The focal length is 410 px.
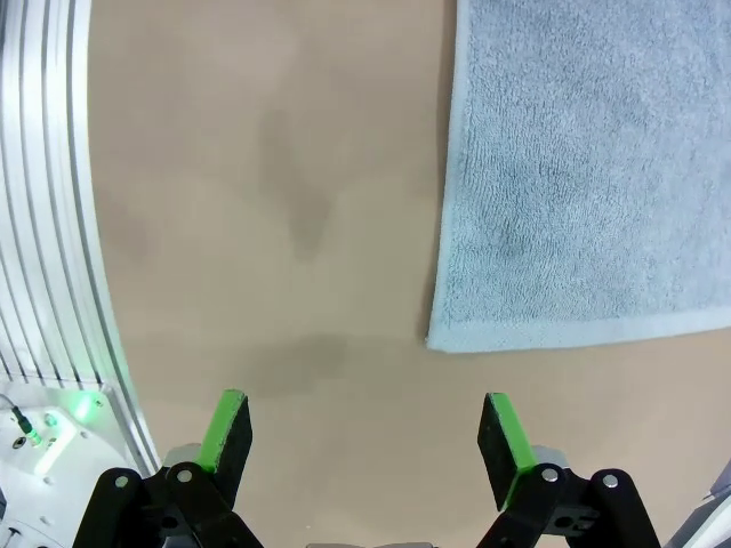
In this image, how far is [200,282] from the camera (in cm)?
18.4

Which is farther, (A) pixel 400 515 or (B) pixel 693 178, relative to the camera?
(A) pixel 400 515

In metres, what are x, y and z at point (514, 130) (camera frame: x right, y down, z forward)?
(0.066, -0.067, 0.168)

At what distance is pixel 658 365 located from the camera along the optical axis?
0.233m

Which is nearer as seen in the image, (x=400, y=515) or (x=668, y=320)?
(x=668, y=320)

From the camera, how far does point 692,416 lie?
26.5cm

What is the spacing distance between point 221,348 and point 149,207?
79 mm

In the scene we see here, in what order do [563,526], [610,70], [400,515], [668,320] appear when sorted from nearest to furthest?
[563,526] < [610,70] < [668,320] < [400,515]

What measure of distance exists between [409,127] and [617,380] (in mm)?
208

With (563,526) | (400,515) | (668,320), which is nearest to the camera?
(563,526)

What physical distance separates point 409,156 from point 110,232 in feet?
0.470

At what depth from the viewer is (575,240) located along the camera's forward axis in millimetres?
190

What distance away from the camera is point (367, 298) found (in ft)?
0.636

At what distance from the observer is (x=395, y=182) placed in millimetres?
173

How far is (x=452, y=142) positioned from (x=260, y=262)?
0.100 metres

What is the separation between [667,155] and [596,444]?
20.6cm

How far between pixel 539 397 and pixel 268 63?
0.755 ft

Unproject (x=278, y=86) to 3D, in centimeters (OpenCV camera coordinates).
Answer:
(-3.6, -8.0, 15.3)

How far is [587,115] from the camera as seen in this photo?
0.544 feet

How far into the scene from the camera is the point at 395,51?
15.1 centimetres

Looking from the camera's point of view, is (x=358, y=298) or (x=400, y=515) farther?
(x=400, y=515)

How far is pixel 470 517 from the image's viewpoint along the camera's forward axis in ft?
0.901

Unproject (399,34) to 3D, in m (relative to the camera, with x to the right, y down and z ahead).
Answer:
(0.013, -0.102, 0.148)
